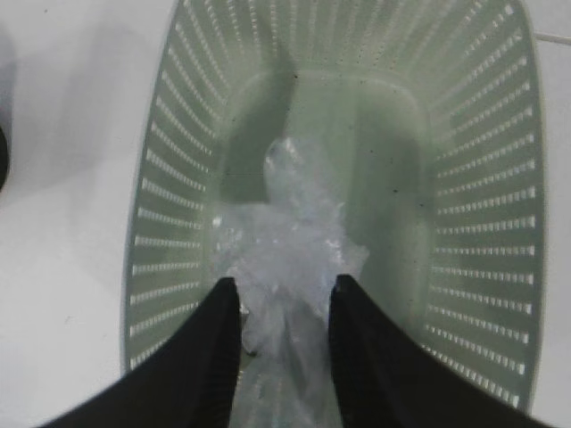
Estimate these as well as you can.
How far forward until the jaws are level with the plastic sheet at pixel [289, 242]? No need to be exact.
Answer: 118 mm
In the left-right direction, how far is the plastic sheet at pixel [289, 242] from the fingers? No need to be exact.
Answer: right 6 mm
